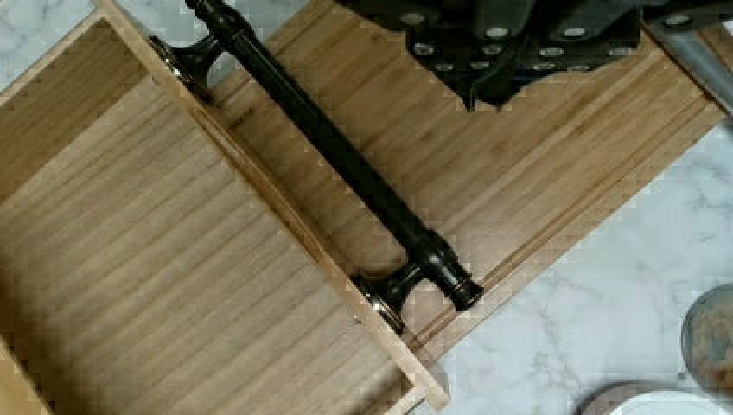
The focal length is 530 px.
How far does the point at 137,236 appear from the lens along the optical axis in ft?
1.50

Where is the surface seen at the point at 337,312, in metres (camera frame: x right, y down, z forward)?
(-0.030, 0.089, 0.429)

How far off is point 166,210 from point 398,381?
0.785ft

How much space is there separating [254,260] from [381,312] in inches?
5.78

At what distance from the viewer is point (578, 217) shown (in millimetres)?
418

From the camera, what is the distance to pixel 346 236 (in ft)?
1.44

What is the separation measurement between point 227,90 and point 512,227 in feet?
0.88

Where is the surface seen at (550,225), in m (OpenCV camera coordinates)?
(0.138, 0.019, 0.419)

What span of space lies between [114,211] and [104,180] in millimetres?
29

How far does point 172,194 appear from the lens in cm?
45.7

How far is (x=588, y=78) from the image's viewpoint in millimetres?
427

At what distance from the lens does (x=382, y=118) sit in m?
0.45

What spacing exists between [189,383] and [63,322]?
12.3 centimetres

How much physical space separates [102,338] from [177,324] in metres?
0.07

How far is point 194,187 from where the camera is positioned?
0.46 metres

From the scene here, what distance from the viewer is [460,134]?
435mm

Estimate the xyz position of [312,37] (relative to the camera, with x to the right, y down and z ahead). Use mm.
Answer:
(-54, -142, 461)

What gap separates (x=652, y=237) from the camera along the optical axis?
0.42 metres
